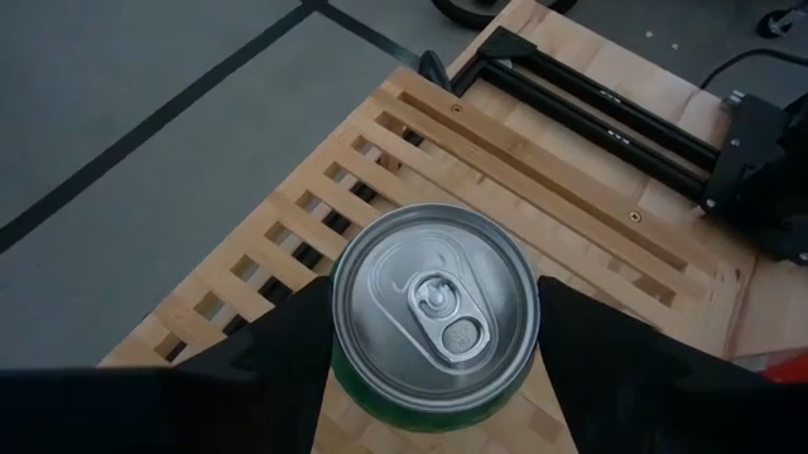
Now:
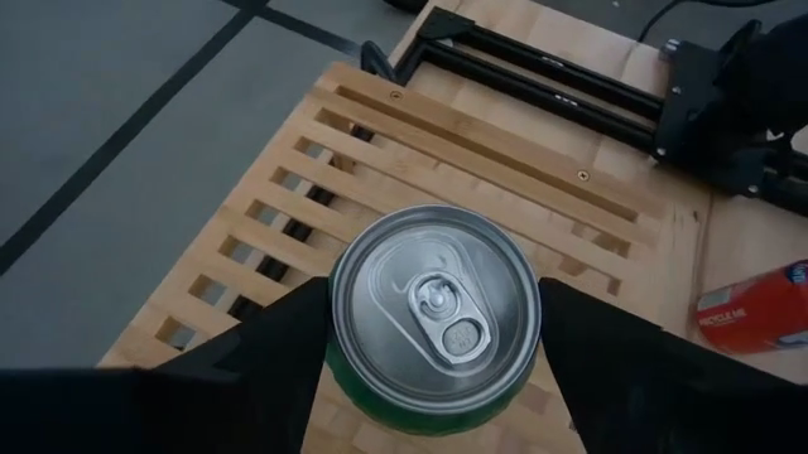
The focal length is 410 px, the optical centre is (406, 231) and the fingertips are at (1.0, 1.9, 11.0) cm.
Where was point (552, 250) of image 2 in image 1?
[586, 282]
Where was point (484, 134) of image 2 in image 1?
[537, 158]
